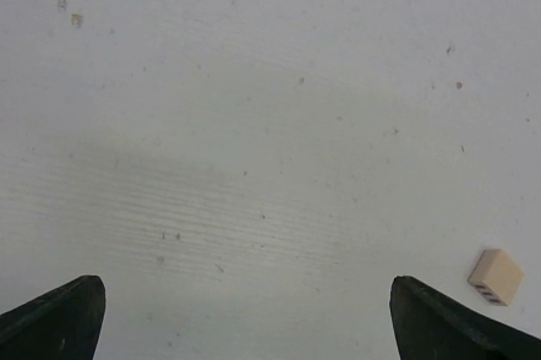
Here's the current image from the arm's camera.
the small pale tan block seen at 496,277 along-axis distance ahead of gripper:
12.5 cm
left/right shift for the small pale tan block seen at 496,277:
right: 17.6 cm
